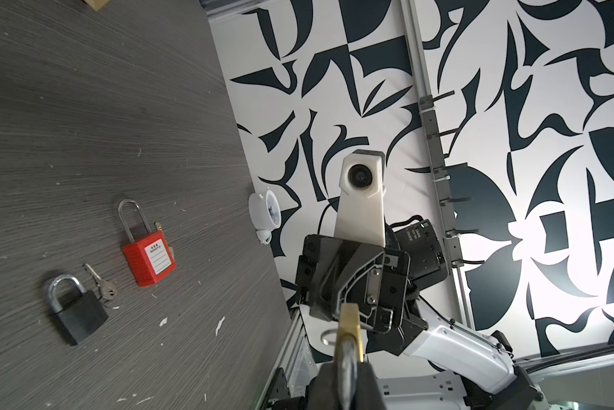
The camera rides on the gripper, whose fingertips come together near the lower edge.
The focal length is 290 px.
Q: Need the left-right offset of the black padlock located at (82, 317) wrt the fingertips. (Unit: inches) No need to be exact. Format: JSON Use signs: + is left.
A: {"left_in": 8}
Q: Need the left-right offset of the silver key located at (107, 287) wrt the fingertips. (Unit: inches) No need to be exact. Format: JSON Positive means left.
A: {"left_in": 9}
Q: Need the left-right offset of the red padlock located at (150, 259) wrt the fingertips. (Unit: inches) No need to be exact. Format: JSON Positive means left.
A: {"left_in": 8}
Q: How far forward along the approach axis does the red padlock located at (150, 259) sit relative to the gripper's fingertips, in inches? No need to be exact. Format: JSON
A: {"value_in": 8}
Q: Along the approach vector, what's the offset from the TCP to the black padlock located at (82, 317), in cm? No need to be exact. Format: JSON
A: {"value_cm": 11}
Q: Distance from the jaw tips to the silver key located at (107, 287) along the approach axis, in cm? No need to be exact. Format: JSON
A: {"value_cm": 15}
